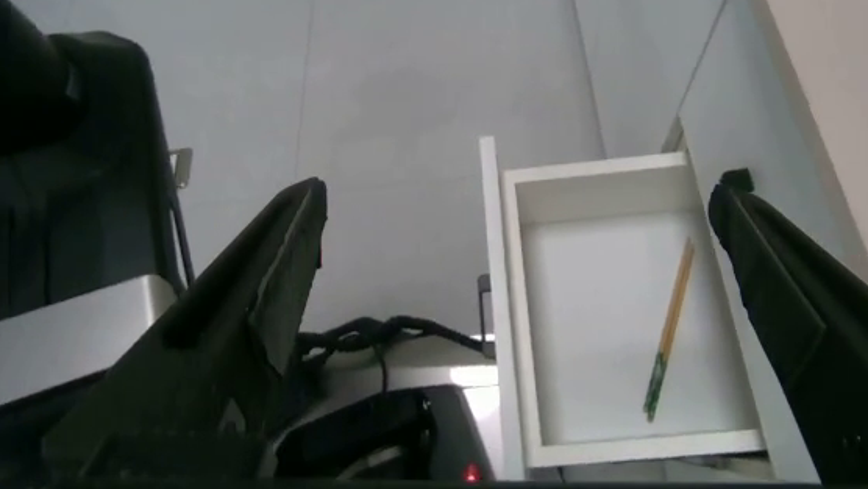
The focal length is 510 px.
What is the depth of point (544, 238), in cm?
71.6
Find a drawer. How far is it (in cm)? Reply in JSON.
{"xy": [590, 221], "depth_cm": 71.1}
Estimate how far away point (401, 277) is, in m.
1.114
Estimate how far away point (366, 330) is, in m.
0.875
